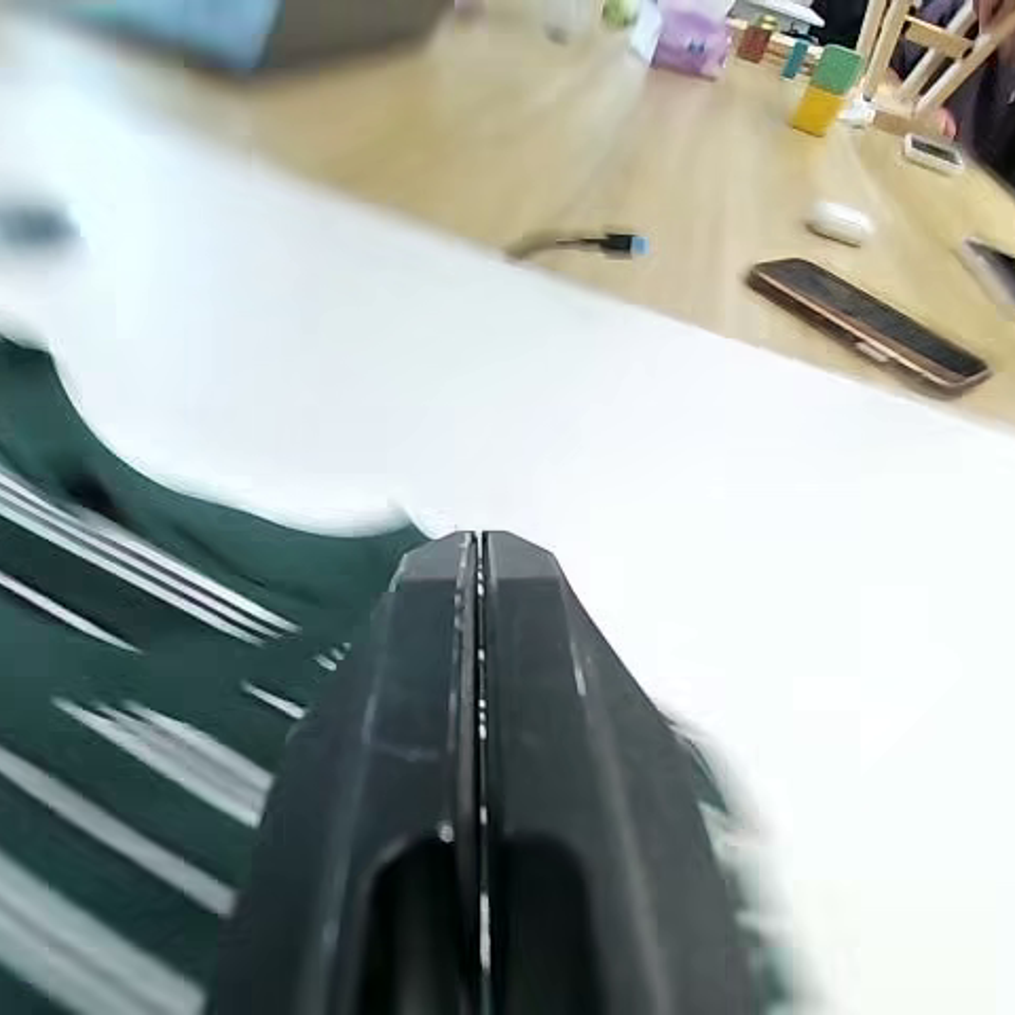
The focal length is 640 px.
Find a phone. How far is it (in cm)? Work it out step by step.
Pixel: (851, 316)
Opposite edges: (762, 264), (974, 386)
Size in pixels = √((974 − 762)² + (386 − 264)²) = 245 px
Actual size ≈ 14.1 cm
Depth = focal length × actual size / size in pixels = 640 × 14.1 / 245 = 36.8 cm
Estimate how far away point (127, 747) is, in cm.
12.9
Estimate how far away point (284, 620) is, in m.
0.15
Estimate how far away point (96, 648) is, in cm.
14.0
